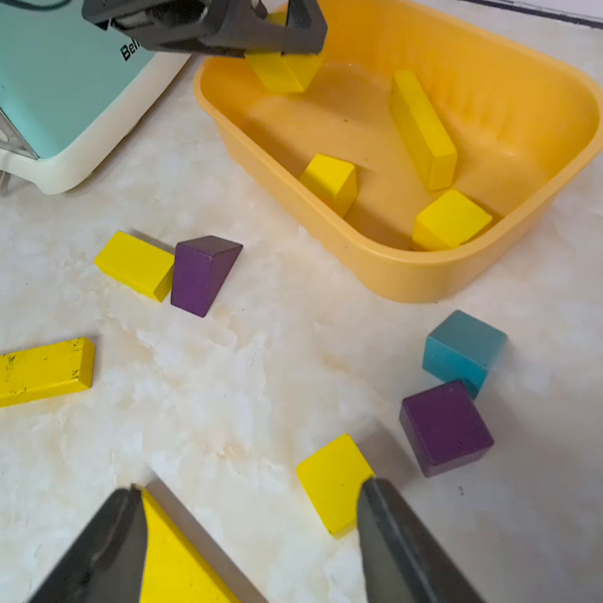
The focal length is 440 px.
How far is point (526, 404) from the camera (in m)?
0.223
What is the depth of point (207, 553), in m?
0.220
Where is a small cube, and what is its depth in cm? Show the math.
Pixel: (333, 483)
Opposite edges: (313, 504), (371, 468)
Size in the image = √((371 − 313)² + (504 − 468)²) = 68 px
Actual size ≈ 3.0 cm
Distance = focal length × actual size ÷ size in the image = 440 × 3.0 ÷ 68 = 19.4 cm
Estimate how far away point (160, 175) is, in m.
0.377
